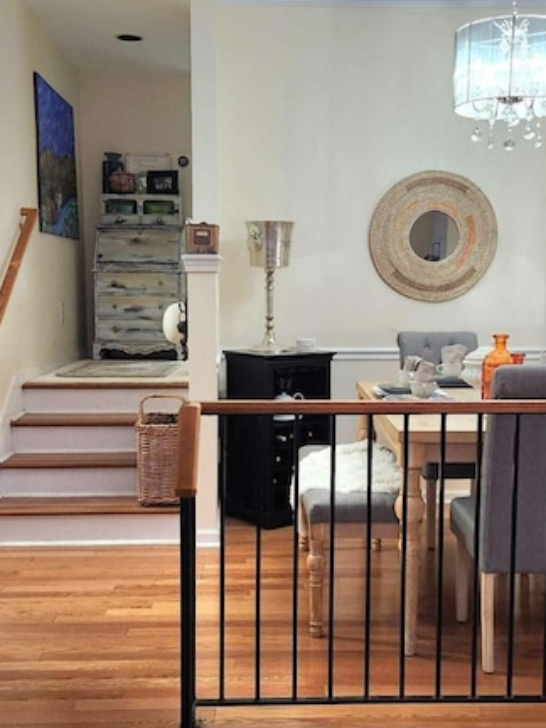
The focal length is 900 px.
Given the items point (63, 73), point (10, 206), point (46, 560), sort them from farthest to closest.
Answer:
1. point (63, 73)
2. point (10, 206)
3. point (46, 560)

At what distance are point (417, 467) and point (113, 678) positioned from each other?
1201 mm

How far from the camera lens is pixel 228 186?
5.31 m

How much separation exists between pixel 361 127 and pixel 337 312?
42.5 inches

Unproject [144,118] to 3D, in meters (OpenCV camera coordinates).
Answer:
(-0.98, -1.87, 7.06)

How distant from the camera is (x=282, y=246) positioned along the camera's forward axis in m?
5.05

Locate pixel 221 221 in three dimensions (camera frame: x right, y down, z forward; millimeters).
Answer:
(-297, -824, 5318)

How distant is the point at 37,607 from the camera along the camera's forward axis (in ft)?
11.6

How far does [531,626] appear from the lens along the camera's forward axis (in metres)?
3.31

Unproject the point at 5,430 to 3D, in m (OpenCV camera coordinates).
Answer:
(-1.41, 0.36, 4.82)

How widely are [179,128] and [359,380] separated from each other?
2818mm

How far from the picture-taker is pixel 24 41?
5352 millimetres

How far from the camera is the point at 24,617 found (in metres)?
3.43

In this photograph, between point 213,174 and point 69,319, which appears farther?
point 69,319

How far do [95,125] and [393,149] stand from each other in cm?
276

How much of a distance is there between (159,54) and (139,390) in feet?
8.73

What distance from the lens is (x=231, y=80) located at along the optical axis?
5286 millimetres

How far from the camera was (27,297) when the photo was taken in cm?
531

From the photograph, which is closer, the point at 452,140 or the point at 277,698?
the point at 277,698

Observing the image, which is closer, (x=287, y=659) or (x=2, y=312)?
(x=287, y=659)

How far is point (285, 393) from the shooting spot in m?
4.82

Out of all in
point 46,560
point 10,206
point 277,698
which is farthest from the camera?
point 10,206

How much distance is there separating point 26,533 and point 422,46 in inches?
137
